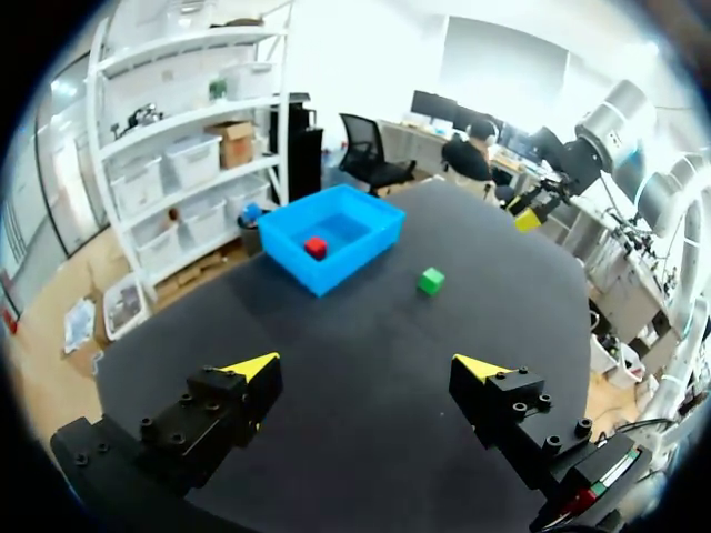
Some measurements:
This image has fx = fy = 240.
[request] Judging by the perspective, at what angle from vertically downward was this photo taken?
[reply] 48 degrees
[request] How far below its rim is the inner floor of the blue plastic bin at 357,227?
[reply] 6.8 cm
